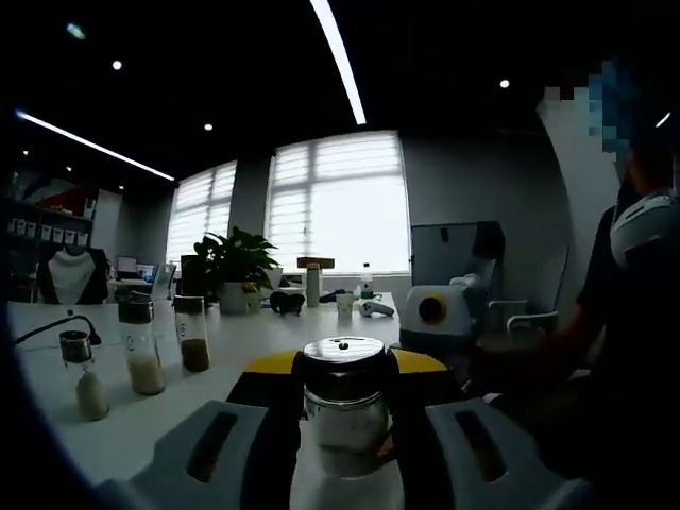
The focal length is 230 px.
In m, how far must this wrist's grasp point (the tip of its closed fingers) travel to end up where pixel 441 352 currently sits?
0.111

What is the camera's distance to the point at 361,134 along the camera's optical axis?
2564 mm

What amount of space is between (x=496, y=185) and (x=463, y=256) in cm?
95.9

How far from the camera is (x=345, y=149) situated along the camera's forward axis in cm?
258.5

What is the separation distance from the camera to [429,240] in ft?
6.484

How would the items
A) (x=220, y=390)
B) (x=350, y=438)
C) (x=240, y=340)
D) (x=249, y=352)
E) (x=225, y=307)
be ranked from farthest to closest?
(x=225, y=307), (x=240, y=340), (x=249, y=352), (x=220, y=390), (x=350, y=438)

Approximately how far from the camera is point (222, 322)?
2.104 feet

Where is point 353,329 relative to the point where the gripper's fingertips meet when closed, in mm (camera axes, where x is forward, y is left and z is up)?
(504, -20, -172)

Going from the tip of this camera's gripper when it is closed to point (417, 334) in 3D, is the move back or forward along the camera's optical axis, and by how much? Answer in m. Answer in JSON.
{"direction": "forward", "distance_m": 0.069}

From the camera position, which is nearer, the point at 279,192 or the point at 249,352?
the point at 249,352

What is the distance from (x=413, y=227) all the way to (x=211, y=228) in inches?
110.41

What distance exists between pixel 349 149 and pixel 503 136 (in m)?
1.981

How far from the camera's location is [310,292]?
3.640ft

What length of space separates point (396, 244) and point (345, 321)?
1.685 metres

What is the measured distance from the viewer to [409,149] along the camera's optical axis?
2336 millimetres

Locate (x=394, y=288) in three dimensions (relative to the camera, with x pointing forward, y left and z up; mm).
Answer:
(2221, -481, -352)

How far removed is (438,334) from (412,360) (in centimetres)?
10.4

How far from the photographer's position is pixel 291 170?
2.715 meters

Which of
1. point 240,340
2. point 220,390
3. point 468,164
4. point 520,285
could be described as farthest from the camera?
point 468,164

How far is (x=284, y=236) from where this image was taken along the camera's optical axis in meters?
2.628

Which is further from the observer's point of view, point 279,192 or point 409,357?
point 279,192

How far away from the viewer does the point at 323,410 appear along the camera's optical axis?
92 millimetres

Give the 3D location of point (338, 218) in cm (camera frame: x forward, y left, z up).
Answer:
(250.5, 10.1, 40.0)

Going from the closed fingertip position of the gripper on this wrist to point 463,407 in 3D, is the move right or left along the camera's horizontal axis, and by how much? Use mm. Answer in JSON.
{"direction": "right", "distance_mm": 39}

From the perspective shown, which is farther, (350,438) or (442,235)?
(442,235)

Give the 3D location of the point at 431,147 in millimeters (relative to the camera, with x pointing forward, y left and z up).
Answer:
(2261, -984, 1241)

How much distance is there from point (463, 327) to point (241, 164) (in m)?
3.464
